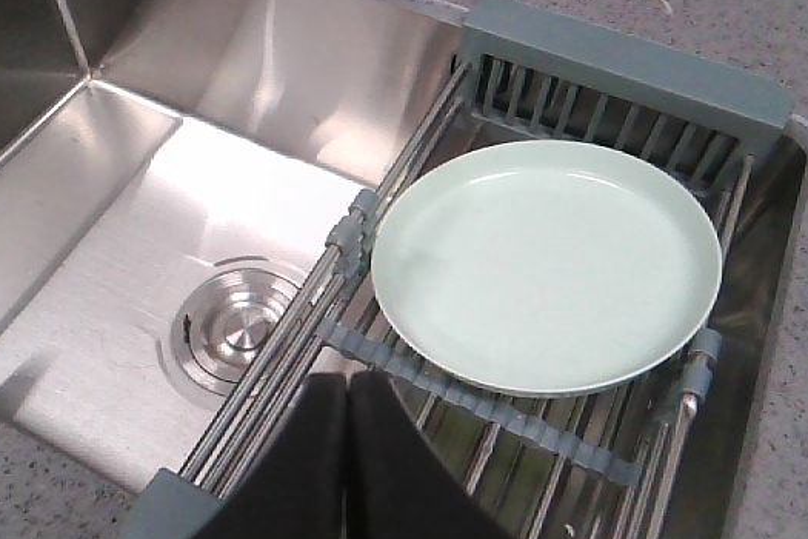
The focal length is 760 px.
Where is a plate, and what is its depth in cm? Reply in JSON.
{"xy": [547, 267], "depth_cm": 43.4}
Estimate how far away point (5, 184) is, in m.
0.663
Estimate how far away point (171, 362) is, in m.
0.574
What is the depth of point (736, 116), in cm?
43.0
